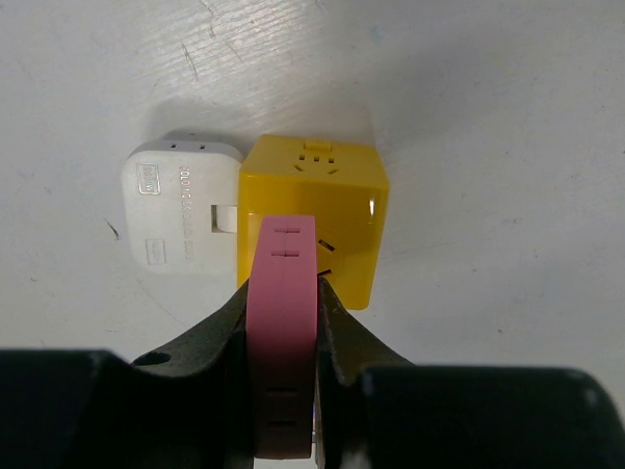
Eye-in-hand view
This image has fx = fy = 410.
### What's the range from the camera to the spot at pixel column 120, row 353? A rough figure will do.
approximately 276 millimeters

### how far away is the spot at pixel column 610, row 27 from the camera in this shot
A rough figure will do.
approximately 177 millimeters

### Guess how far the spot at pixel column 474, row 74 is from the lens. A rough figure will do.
approximately 188 millimeters

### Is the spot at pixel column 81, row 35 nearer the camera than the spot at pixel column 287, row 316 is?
no

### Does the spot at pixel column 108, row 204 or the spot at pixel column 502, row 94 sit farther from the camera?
the spot at pixel column 108, row 204

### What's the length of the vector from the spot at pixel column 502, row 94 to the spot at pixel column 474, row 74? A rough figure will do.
approximately 17 millimeters

